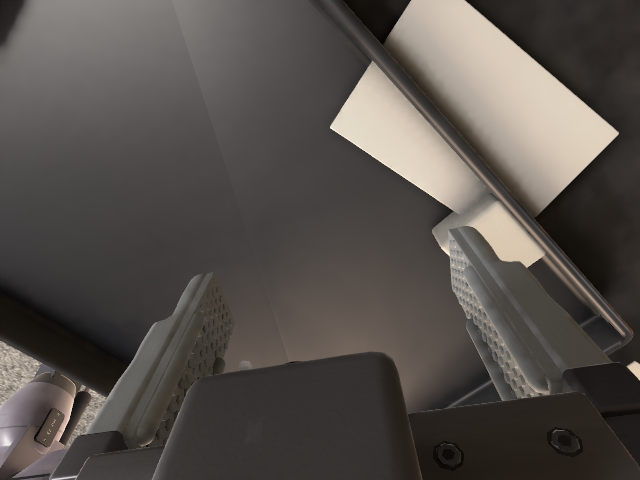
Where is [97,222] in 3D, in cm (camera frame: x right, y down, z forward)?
(-17.3, -1.4, 29.2)

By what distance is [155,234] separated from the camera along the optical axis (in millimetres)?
296

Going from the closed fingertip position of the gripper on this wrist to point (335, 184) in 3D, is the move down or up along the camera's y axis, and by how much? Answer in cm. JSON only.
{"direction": "up", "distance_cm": 5.7}

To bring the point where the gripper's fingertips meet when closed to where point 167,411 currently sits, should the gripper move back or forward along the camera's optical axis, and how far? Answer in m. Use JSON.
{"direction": "back", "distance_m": 0.052}

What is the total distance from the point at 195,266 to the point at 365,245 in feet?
0.460

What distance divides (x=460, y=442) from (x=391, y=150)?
21.1 cm

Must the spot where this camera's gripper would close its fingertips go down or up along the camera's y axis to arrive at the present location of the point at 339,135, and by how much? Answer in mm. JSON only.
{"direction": "up", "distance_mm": 89}

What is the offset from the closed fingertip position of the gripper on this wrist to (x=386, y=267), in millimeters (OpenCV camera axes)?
(49, 6, 150)

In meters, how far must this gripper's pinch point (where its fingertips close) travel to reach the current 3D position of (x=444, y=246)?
0.136

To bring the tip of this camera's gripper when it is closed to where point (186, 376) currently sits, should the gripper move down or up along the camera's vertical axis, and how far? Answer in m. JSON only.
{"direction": "down", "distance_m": 0.027}

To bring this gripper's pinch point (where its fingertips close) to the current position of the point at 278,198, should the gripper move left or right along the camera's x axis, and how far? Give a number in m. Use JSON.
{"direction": "left", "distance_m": 0.037}

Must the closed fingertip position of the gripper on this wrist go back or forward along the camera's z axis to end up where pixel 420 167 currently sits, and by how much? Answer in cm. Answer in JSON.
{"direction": "forward", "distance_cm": 9.8}

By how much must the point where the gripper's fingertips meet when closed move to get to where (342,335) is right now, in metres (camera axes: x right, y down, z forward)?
(0.015, 0.070, 0.184)

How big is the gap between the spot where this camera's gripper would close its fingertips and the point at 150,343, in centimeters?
7.3

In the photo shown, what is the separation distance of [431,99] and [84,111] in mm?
230

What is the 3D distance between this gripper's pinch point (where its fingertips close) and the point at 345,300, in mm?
171

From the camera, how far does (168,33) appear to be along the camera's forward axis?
232 mm

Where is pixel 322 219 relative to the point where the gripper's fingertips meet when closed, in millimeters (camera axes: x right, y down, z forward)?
(-4, -32, 131)

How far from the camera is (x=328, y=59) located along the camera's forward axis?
23.8cm

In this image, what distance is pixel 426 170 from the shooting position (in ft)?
0.840
